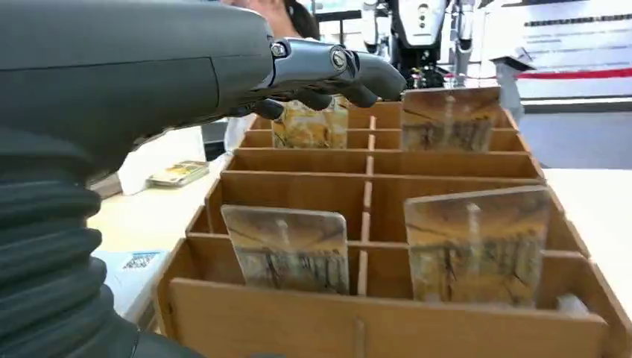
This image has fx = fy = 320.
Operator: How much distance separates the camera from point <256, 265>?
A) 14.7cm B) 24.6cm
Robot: A
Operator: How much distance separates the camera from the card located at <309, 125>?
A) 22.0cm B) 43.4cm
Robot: A
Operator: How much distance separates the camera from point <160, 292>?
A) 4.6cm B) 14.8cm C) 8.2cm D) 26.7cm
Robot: B
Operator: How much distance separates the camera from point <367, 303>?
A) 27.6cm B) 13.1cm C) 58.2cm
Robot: B
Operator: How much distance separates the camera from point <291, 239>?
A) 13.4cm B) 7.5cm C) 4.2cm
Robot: A
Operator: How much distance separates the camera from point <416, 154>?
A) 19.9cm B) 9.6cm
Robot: A
